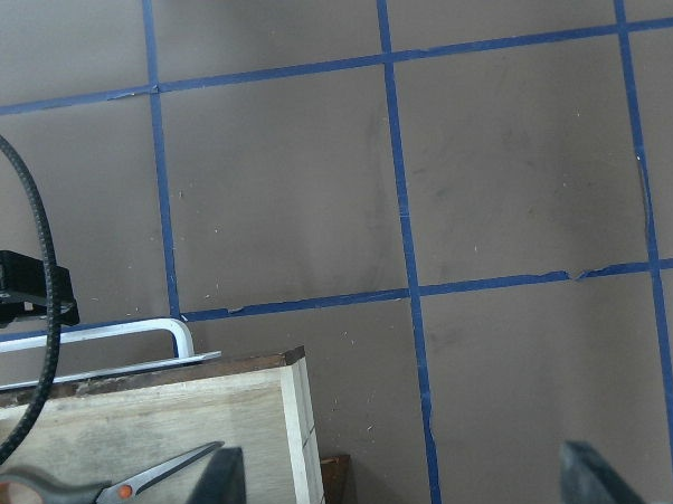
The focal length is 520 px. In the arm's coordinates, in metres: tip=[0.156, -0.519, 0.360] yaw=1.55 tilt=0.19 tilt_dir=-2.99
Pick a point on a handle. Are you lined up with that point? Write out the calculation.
Handle: pixel (30, 497)
Spot straight below the gripper: (388, 357)
Offset right in the image ≈ -0.282 m
Offset up in the image ≈ -0.094 m
Image right, in the arm's axes = (cos(yaw), sin(yaw)) = (cos(1.55), sin(1.55)) = (0.021, 1.000)
Image up, in the arm's axes = (-sin(yaw), cos(yaw)) = (-1.000, 0.021)
Move = offset right × image right + offset up × image up = -0.282 × (0.021, 1.000) + (-0.094) × (-1.000, 0.021) = (0.088, -0.284) m
New position = tip + move = (0.156, -0.519) + (0.088, -0.284) = (0.244, -0.803) m
Distance to move = √(0.088² + (-0.284)²) = 0.297 m
Lined up (within 0.02 m)? 0.297 ≥ 0.02, so no
